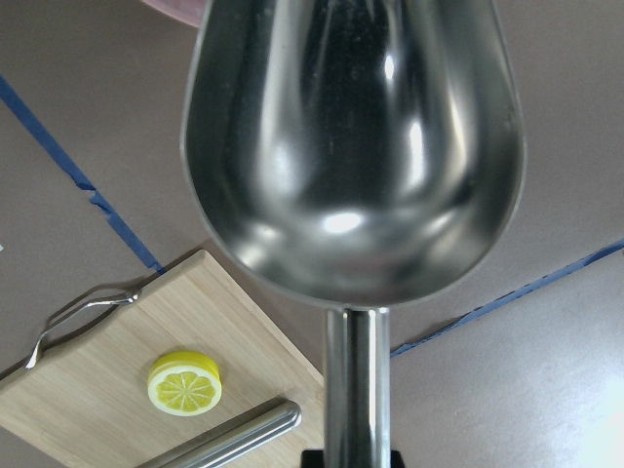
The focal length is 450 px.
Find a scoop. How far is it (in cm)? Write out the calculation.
Pixel: (354, 148)
Opposite edges: (213, 234), (499, 234)
Apparent size = 499 - 213 = 286 px
True size ~ 9.1 cm
Depth = focal length * true size / apparent size = 450 * 9.1 / 286 = 14.3 cm
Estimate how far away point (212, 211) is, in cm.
13.8
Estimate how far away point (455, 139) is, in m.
0.142
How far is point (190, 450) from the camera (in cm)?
41.8
